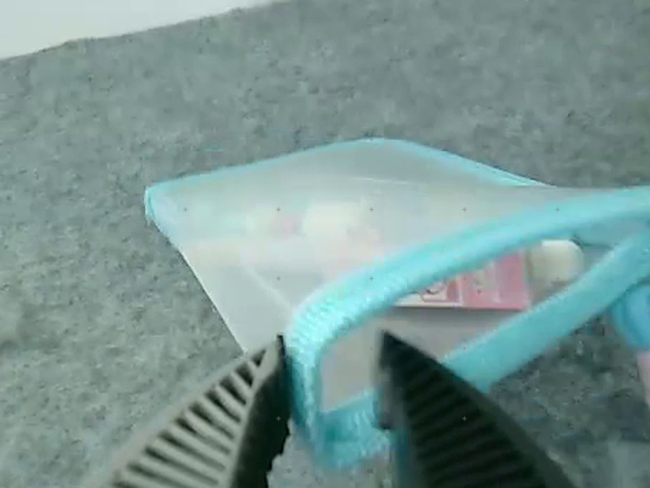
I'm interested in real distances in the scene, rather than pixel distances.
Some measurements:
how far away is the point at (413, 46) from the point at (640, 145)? 158 mm
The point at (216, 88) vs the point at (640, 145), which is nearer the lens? the point at (640, 145)
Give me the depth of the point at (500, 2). 431 mm
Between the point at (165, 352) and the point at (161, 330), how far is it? 12 mm
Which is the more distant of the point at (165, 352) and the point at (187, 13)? the point at (187, 13)
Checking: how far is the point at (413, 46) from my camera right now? 413 mm
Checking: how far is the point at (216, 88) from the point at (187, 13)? 93 mm
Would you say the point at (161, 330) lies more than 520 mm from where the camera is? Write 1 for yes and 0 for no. 0
